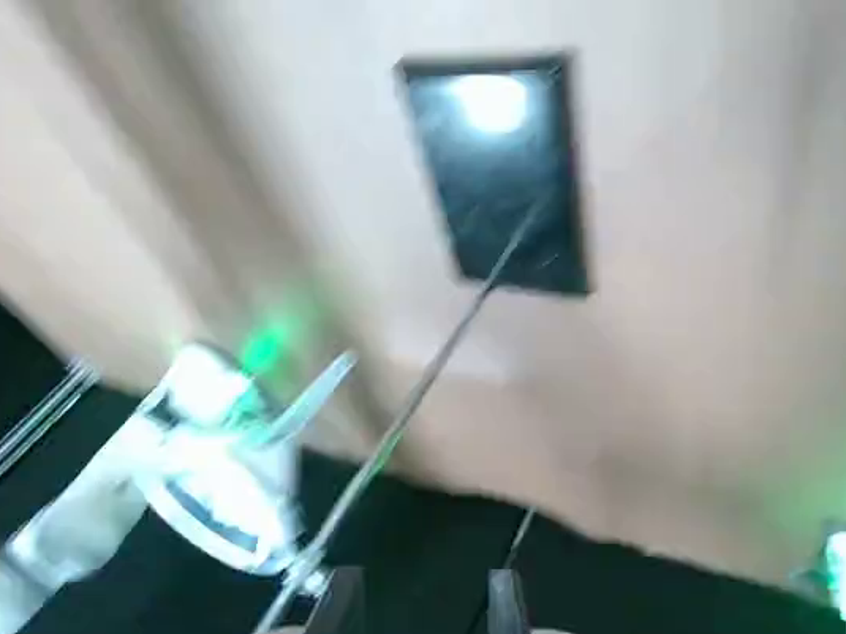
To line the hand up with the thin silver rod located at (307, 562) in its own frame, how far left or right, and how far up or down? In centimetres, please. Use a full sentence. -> In the tool frame, pointing the fingers straight at the thin silver rod located at (307, 562) calls for a shift of 8.7 cm left and 8.1 cm down.
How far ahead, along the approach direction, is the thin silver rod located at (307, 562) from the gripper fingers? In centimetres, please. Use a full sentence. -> The forward offset of the thin silver rod located at (307, 562) from the gripper's fingertips along the tool axis is 21.1 cm.
